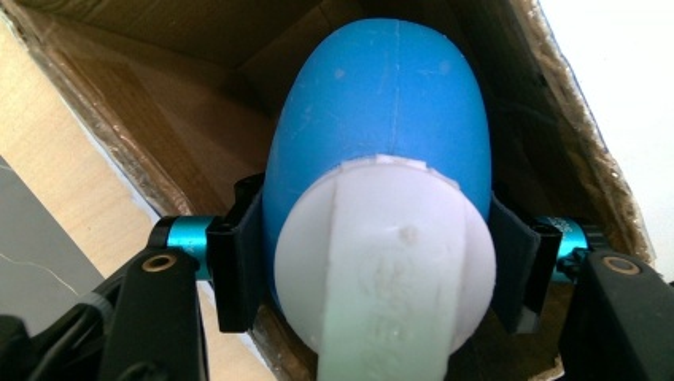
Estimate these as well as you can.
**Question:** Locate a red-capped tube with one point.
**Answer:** Red-capped tube not found

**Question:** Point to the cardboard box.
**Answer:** x=158, y=119

